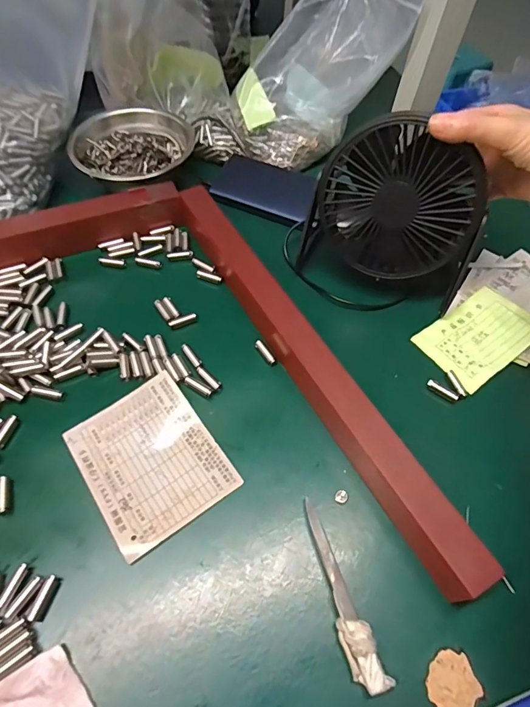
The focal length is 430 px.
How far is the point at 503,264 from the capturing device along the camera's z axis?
1.373ft

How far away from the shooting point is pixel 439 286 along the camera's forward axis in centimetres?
40.7

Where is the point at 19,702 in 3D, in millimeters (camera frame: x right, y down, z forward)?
(-132, 186, 230)

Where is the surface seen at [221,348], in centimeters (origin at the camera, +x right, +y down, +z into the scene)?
(-3.7, -0.4, 36.2)

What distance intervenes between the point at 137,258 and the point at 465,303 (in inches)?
12.26

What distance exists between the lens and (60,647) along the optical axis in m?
0.243

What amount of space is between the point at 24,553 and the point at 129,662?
0.093 metres

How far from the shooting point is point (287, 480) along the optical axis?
12.09 inches

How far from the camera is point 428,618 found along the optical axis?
25.9 centimetres

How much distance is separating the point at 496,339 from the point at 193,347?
0.850ft

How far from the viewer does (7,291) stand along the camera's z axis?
38.9 cm

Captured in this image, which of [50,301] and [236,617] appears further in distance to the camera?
[50,301]

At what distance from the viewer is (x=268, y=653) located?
250 millimetres

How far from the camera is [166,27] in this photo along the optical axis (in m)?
0.490

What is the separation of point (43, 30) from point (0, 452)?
47.8 centimetres

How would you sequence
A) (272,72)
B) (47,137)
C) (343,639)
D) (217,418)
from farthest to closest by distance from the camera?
1. (272,72)
2. (47,137)
3. (217,418)
4. (343,639)

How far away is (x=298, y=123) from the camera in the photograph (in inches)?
19.33

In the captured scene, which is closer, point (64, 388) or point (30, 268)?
point (64, 388)

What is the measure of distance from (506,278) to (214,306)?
0.279 metres

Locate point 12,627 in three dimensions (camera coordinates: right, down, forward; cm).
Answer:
(-14.5, 15.7, 24.7)

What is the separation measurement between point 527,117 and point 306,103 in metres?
0.282

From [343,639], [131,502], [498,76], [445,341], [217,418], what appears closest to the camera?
[343,639]
